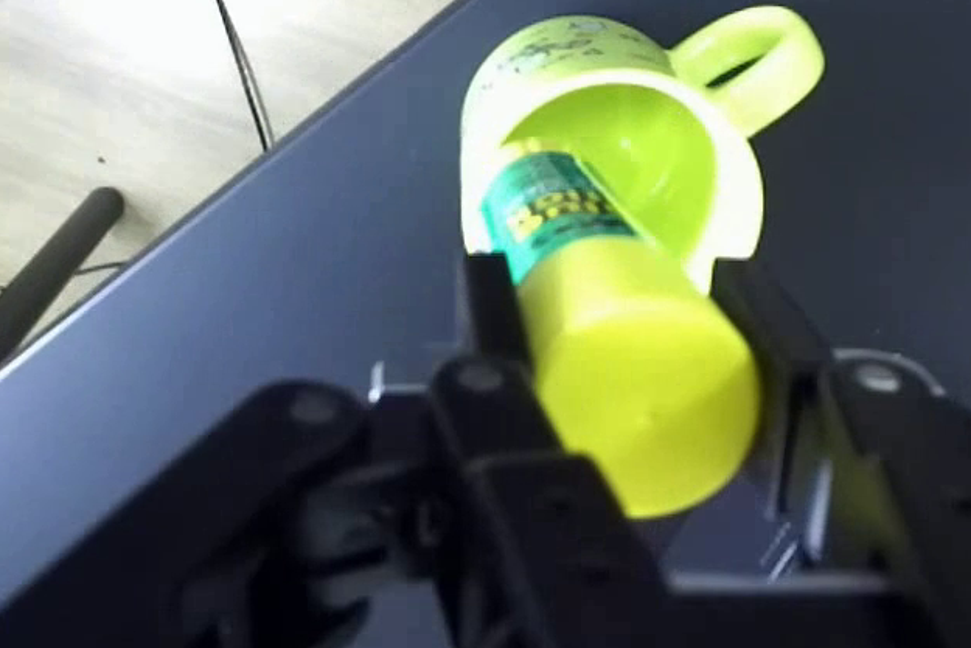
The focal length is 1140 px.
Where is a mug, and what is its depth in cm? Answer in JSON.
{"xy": [651, 134], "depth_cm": 37.9}
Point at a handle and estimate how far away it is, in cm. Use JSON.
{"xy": [762, 38], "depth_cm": 36.2}
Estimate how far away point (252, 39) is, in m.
1.187
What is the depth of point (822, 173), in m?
0.424
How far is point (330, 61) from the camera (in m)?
1.194
